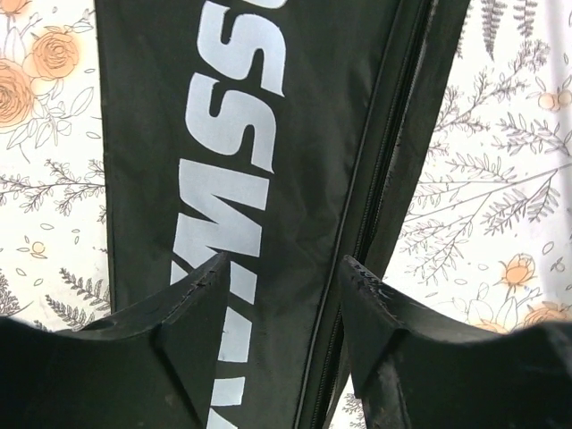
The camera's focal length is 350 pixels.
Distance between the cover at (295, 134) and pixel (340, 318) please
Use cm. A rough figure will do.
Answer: 11 cm
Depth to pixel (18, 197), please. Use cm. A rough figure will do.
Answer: 21 cm
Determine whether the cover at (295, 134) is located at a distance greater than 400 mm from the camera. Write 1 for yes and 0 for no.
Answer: 0
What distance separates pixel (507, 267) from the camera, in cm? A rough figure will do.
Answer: 20 cm
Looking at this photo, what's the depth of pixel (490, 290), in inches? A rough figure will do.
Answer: 8 in
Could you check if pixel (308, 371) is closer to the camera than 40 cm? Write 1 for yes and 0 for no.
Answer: 1
